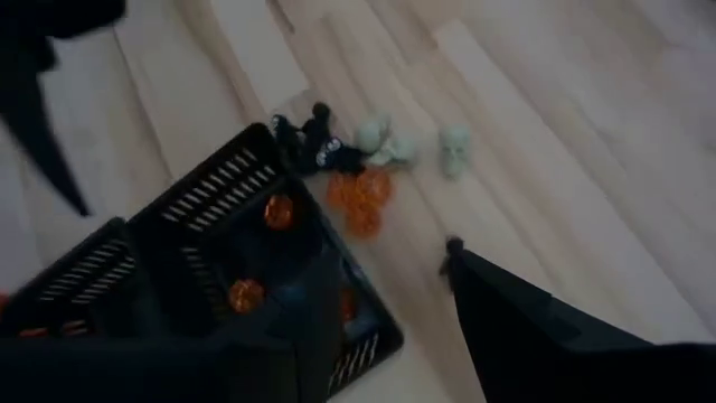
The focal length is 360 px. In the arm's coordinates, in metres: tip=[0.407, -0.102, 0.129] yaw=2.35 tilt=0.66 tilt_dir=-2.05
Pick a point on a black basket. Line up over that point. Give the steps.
Black basket: pixel (87, 298)
Spot straight below the gripper: (425, 286)
Error right in the image ≈ -0.248 m
Error up in the image ≈ -0.008 m
Image right, in the arm's axes = (cos(yaw), sin(yaw)) = (cos(2.35), sin(2.35)) = (-0.703, 0.711)
Image up, in the arm's axes = (-sin(yaw), cos(yaw)) = (-0.711, -0.703)
Move = error right · image right + error up · image up = -0.248 · (-0.703, 0.711) + (-0.008) · (-0.711, -0.703) = (0.180, -0.171) m
New position = tip + move = (0.407, -0.102) + (0.180, -0.171) = (0.587, -0.273) m
Distance to move = √(0.180² + (-0.171)²) = 0.248 m
Already lined up (within 0.02 m)? 0.248 ≥ 0.02, so no
